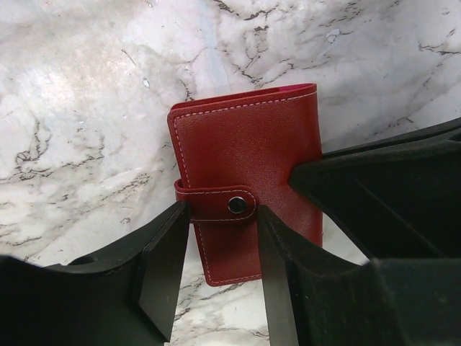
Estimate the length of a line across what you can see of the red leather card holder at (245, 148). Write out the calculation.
Actual span ≈ 10.5 cm
Opposite edges: (241, 93), (260, 277)
Span in the image = √((260 − 241)² + (277 − 93)²) = 185 px
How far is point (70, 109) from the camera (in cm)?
14.3
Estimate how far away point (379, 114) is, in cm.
16.1
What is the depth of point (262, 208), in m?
0.133
